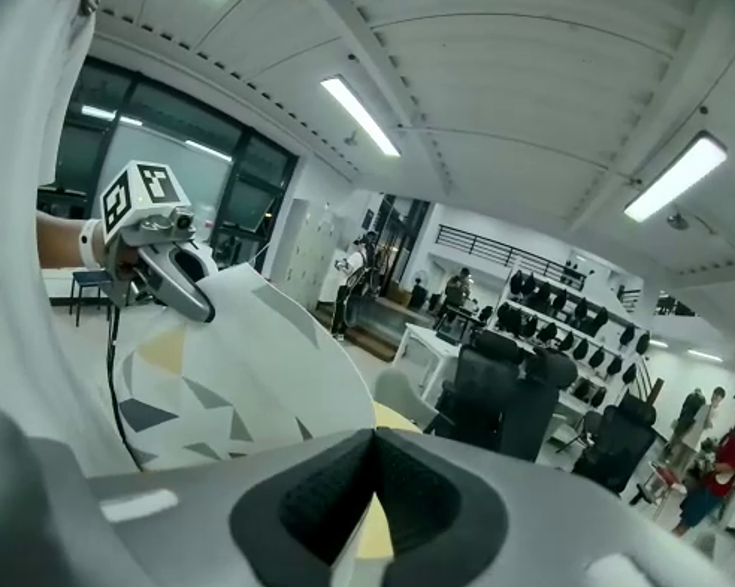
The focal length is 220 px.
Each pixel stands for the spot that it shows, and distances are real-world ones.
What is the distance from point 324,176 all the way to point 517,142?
304.7 centimetres

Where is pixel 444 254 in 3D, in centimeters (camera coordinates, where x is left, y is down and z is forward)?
(-267.7, -139.1, 766.3)

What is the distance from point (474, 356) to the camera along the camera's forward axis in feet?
5.358

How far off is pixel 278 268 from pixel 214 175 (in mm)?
1666

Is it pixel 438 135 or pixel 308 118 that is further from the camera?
pixel 308 118

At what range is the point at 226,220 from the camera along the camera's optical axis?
122.71 inches

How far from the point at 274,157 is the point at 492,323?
4.046 m

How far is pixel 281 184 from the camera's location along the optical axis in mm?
3555

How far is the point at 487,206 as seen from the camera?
10.513ft

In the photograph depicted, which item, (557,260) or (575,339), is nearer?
(575,339)

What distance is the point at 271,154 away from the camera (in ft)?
10.579

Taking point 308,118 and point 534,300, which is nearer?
point 534,300

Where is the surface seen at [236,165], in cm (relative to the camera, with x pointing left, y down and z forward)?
(184.2, -185.8, 278.6)

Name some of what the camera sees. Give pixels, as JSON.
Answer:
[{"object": "cloth", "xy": [242, 369]}]

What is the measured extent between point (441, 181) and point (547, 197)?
145.9 cm

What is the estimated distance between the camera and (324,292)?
4257 millimetres

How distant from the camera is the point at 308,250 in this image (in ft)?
11.752

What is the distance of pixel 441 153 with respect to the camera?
2.603m
